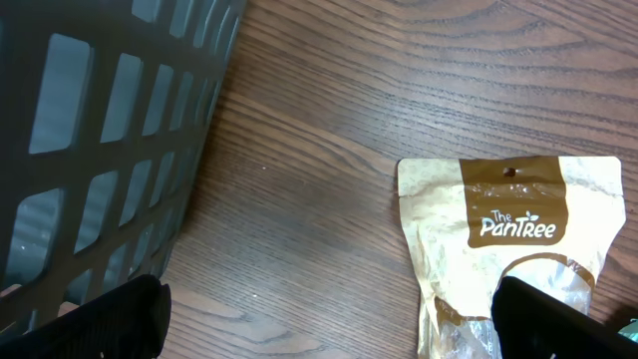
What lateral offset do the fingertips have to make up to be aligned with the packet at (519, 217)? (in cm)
14 right
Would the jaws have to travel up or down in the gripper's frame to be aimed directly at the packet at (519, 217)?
down
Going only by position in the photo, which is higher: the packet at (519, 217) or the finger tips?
the packet at (519, 217)
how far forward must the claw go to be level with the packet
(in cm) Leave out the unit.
13
